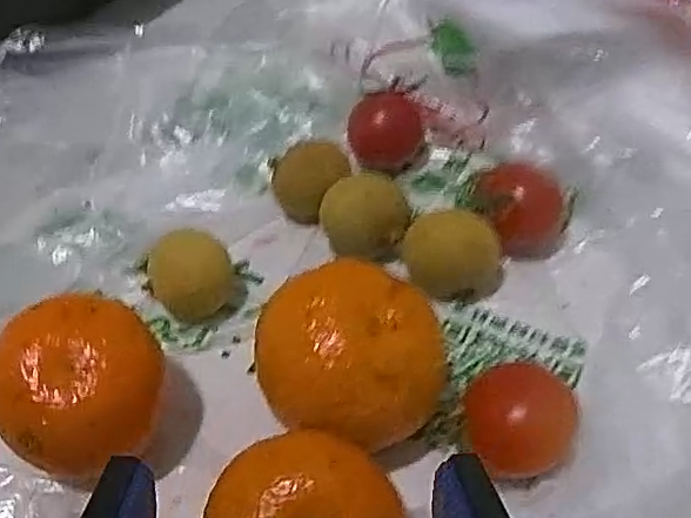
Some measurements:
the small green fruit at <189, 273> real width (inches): 1.1
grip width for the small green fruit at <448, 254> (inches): 1.1
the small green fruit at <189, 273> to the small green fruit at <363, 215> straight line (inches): 2.1
